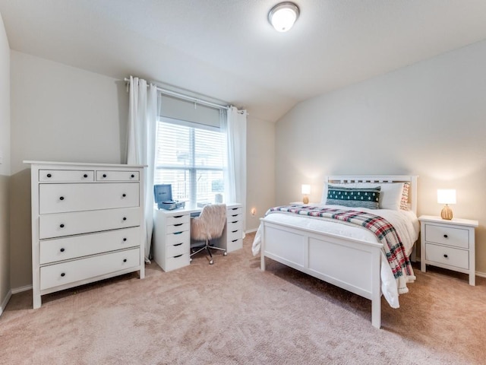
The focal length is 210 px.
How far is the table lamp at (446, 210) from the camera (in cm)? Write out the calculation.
Opposite edges: (447, 188), (447, 220)
Real size ≈ 37.5 cm
Apparent size = 220 - 188 = 32 px
Distance = focal length · real size / apparent size = 210 · 37.5 / 32 = 246.1 cm
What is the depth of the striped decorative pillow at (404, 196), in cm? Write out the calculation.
Opposite edges: (405, 182), (404, 210)
Real size ≈ 38.4 cm
Apparent size = √((405 - 404)² + (210 - 182)²) = 28 px
Distance = focal length · real size / apparent size = 210 · 38.4 / 28 = 288.0 cm
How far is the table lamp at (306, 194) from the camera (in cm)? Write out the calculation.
Opposite edges: (305, 184), (305, 204)
Real size ≈ 37.6 cm
Apparent size = 204 - 184 = 20 px
Distance = focal length · real size / apparent size = 210 · 37.6 / 20 = 394.8 cm
